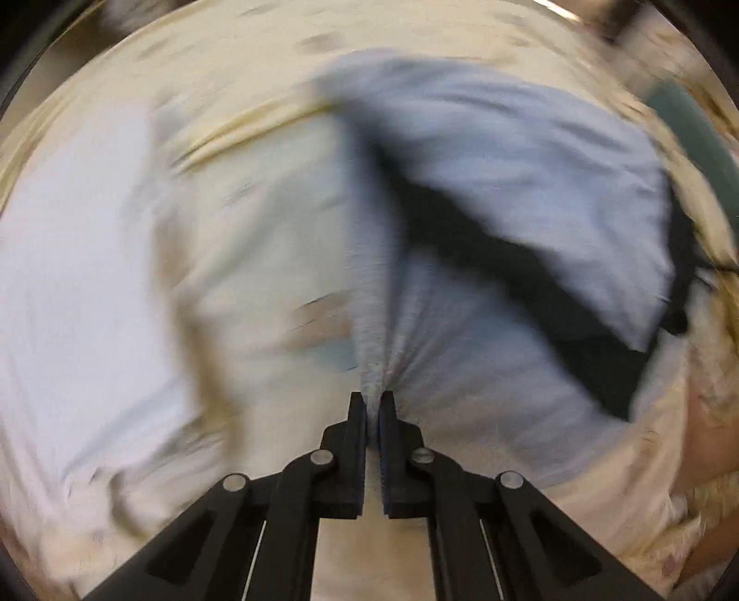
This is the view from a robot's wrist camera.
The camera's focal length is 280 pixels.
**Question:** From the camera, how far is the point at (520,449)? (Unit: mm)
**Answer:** Around 132 millimetres

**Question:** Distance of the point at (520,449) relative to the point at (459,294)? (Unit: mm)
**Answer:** Around 95 millimetres

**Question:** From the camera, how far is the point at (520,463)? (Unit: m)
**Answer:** Around 0.130 metres

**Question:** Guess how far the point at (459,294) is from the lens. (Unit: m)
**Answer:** Around 0.143 metres

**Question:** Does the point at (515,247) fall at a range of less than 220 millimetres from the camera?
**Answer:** Yes

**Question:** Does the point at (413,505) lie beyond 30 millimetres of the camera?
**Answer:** Yes

